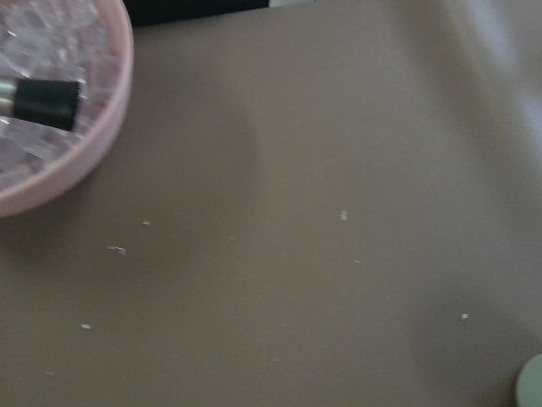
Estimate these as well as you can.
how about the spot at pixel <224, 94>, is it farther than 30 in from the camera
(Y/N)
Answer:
N.
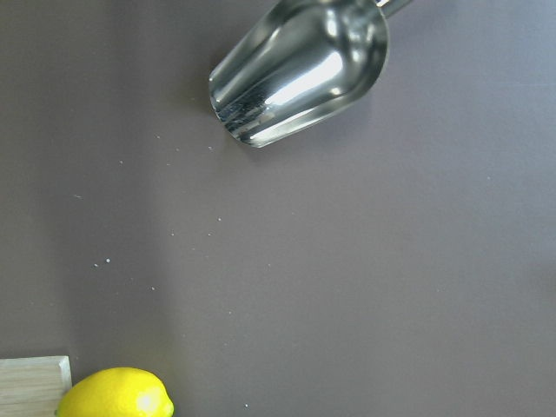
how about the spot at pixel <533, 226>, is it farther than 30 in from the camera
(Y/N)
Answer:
N.
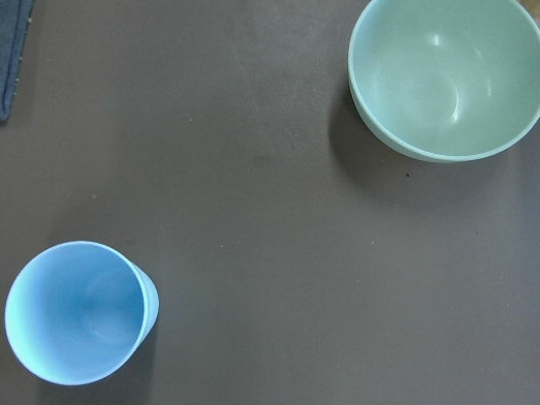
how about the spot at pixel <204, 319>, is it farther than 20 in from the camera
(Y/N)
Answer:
N.
